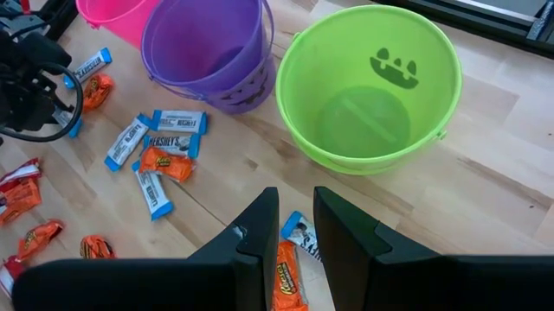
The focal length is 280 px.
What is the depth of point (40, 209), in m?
0.45
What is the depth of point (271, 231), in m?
0.07
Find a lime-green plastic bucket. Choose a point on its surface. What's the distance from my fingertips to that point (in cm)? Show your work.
Where the fingertips would meet: at (302, 202), depth ≈ 10.9 cm
Lime-green plastic bucket: at (372, 86), depth ≈ 33.9 cm
Ahead = object depth - fingertip depth = 33.9 - 10.9 = 23.0 cm
Right of the fingertips ≈ 10.7 cm
Down from the fingertips ≈ -10.0 cm
Straight-line distance = √(ahead² + right² + down²) = √(23.0² + 10.7² + (-10.0)²) = 27.3 cm
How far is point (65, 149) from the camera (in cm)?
47.0
